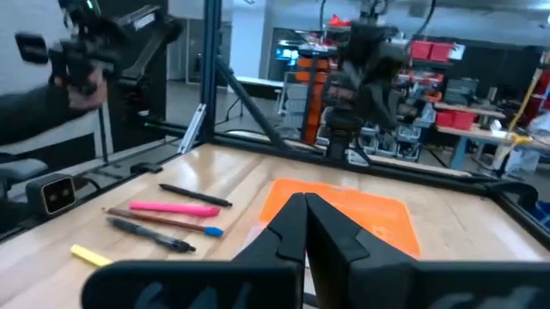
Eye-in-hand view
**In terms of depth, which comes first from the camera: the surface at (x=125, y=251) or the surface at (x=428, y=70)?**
The surface at (x=125, y=251)

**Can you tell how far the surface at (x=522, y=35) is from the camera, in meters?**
3.74 m

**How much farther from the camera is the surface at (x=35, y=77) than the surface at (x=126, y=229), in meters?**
1.47 m

